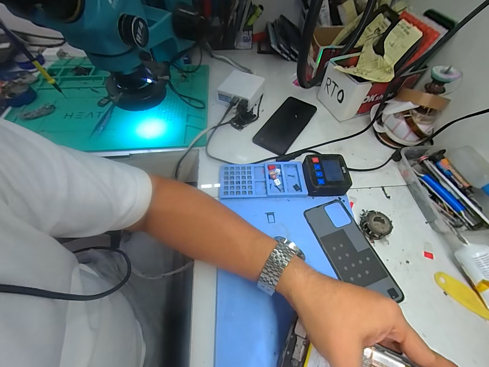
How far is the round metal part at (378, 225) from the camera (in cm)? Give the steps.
Endpoints: (359, 225), (393, 225)
Actual size ≈ 5.3 cm
Size in the image = 393 − 359 = 34 px
Focal length ≈ 210 px
Distance = focal length × actual size ÷ size in the image = 210 × 5.3 ÷ 34 = 32.7 cm
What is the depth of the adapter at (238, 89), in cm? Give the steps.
Endpoints: (220, 84), (261, 95)
Actual size ≈ 10.1 cm
Size in the image = √((261 − 220)² + (95 − 84)²) = 42 px
Distance = focal length × actual size ÷ size in the image = 210 × 10.1 ÷ 42 = 50.5 cm
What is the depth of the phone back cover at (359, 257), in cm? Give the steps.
Endpoints: (331, 201), (399, 303)
Actual size ≈ 18.7 cm
Size in the image = √((399 − 331)² + (303 − 201)²) = 123 px
Distance = focal length × actual size ÷ size in the image = 210 × 18.7 ÷ 123 = 31.9 cm
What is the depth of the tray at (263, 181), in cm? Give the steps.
Endpoints: (218, 181), (304, 179)
Actual size ≈ 15.2 cm
Size in the image = √((304 − 218)² + (181 − 179)²) = 86 px
Distance = focal length × actual size ÷ size in the image = 210 × 15.2 ÷ 86 = 37.1 cm
